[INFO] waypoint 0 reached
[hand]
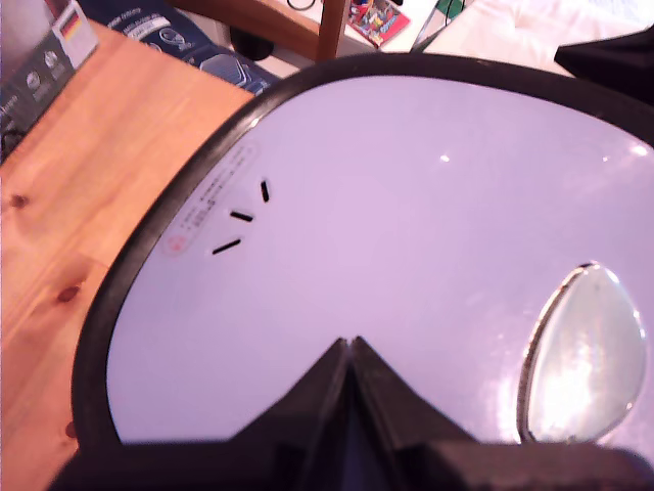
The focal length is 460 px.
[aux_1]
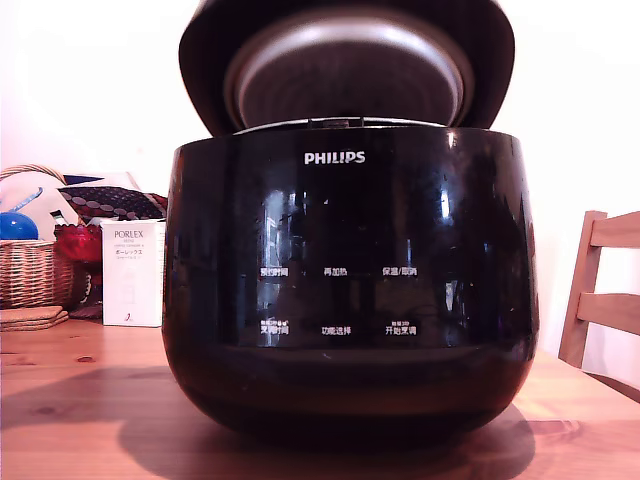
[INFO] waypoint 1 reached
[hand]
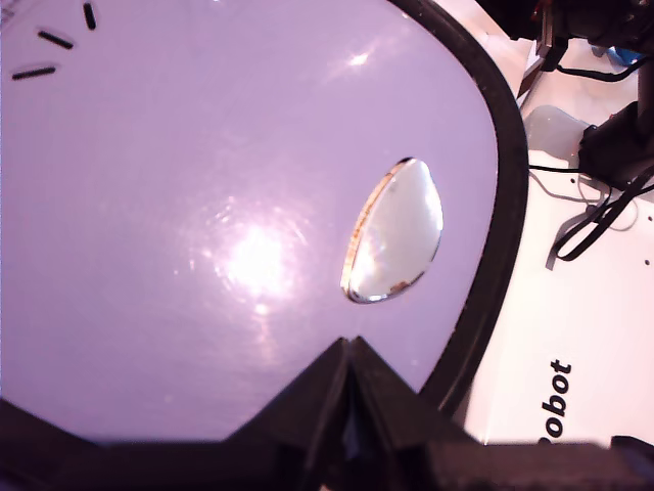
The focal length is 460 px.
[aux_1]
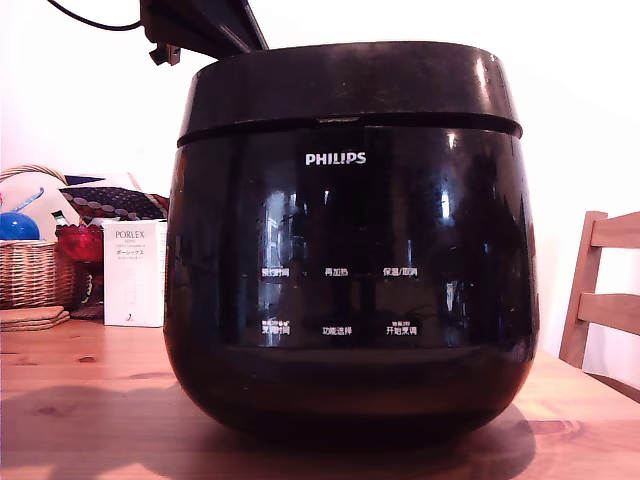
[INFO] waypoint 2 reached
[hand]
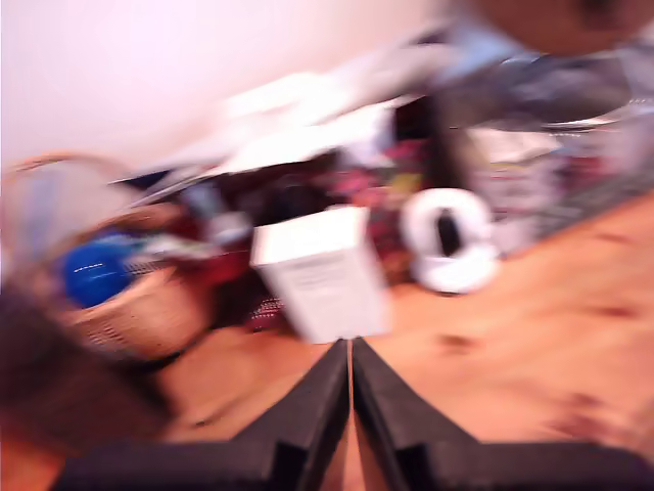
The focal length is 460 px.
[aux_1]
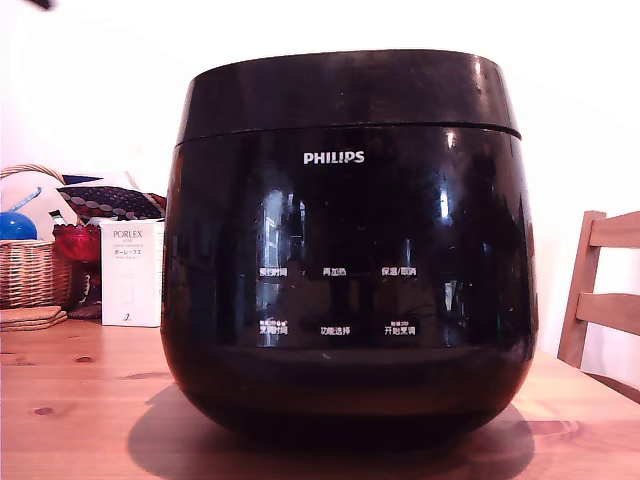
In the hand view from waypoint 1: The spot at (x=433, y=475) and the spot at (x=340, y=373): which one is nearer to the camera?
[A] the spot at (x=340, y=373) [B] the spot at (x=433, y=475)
[B]
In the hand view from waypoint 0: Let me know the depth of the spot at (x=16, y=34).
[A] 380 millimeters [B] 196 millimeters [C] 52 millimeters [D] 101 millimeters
[A]
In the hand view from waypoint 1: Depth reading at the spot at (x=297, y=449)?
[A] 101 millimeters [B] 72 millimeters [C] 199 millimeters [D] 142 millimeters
[B]
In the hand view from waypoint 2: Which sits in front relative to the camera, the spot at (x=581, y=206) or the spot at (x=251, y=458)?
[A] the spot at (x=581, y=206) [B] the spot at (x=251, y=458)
[B]
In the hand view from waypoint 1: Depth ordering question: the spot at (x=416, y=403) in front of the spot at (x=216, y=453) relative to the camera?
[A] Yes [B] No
[B]
